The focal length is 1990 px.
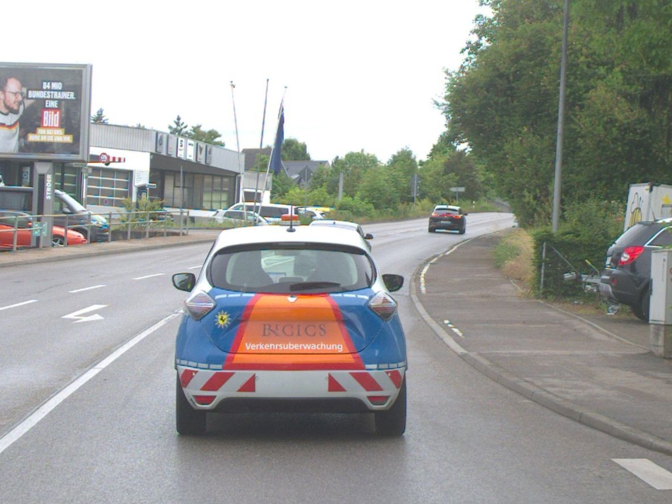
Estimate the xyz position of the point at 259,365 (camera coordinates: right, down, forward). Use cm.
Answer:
(-52, 77, 1363)

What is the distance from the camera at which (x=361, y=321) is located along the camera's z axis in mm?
13601

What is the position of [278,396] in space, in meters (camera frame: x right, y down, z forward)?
(-0.39, 0.98, 13.65)

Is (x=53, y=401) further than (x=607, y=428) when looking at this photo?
Yes

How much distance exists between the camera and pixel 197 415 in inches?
544

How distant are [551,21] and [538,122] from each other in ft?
11.0

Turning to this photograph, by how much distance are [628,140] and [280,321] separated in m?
45.9

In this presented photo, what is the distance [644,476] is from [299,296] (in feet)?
9.23

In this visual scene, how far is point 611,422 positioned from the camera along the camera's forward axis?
15347 millimetres

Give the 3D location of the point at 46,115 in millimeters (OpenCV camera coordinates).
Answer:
(-8460, -3974, 58179)

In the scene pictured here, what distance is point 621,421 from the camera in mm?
15139

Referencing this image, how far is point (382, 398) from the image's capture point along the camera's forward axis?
1364cm

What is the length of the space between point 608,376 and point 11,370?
5.92m

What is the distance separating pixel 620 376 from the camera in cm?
1962

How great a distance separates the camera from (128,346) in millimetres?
23887

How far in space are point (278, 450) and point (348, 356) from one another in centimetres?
80

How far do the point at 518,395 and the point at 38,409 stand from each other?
450cm

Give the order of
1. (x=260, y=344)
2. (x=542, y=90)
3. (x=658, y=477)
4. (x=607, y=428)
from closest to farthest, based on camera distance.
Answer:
(x=658, y=477) < (x=260, y=344) < (x=607, y=428) < (x=542, y=90)

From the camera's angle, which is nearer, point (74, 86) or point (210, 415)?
point (210, 415)

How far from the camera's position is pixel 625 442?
14418mm

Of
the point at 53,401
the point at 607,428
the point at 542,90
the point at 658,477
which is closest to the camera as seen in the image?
the point at 658,477

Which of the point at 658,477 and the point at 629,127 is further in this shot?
the point at 629,127

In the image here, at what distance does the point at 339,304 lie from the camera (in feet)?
45.3
